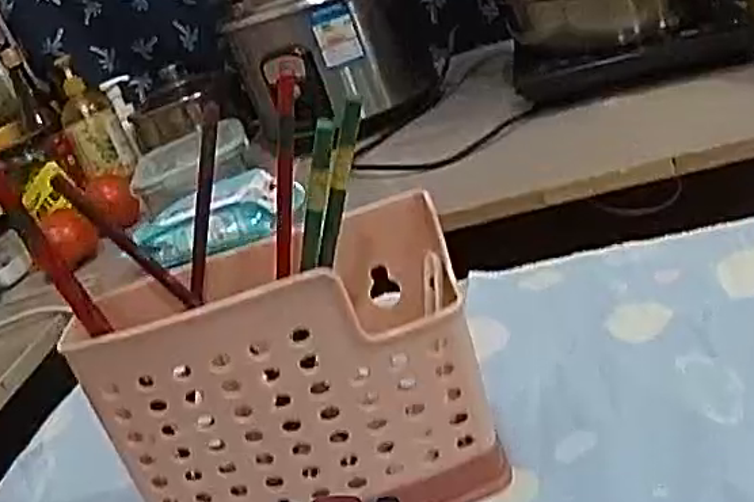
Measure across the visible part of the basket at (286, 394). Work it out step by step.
Physical size ≈ 18.1 cm
Opposite edges: (117, 453), (470, 338)
Apparent size = sqrt((470 - 117)^2 + (453 - 338)^2) = 371 px
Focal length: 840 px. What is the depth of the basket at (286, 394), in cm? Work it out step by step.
Depth = focal length * physical size / apparent size = 840 * 18.1 / 371 = 41.0 cm
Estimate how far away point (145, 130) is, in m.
1.227
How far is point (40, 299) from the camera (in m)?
0.846
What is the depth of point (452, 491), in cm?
41.5
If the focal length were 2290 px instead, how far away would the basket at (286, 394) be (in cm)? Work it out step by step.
Depth = focal length * physical size / apparent size = 2290 * 18.1 / 371 = 111.7 cm
